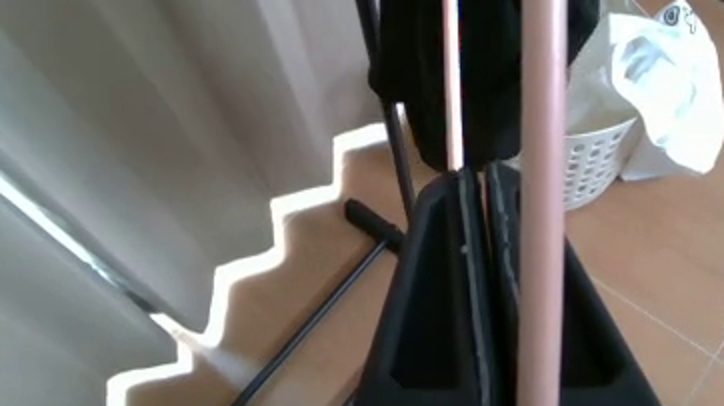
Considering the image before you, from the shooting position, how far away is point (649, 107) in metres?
0.775

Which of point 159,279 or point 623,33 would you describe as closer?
point 623,33

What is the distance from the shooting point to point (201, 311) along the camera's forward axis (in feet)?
4.158

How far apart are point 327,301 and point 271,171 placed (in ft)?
0.922

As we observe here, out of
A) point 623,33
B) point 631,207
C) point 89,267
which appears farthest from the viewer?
point 631,207

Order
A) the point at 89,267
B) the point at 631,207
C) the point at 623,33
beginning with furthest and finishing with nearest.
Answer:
the point at 631,207
the point at 89,267
the point at 623,33

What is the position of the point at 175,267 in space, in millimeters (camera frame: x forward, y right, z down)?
(1147, -314, 111)

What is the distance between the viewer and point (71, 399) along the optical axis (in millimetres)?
1121

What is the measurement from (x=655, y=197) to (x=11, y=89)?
113.4 cm

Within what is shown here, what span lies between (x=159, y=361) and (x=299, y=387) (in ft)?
0.882

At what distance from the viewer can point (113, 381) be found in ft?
3.894

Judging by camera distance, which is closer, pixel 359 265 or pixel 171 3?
pixel 171 3

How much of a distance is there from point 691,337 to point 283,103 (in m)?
0.855

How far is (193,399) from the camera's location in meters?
1.245

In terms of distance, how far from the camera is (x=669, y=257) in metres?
1.226

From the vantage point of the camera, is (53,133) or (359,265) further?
(359,265)

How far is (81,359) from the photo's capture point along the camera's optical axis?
1092mm

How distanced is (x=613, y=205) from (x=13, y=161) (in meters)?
1.054

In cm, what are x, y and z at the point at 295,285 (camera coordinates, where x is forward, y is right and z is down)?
(133.1, -13.0, 16.7)

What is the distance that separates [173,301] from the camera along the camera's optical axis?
1190 millimetres

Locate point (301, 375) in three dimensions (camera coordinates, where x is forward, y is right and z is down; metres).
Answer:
(1.236, -0.111, 0.325)

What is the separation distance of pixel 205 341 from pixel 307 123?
470 millimetres

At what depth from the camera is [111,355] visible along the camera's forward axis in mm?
1140
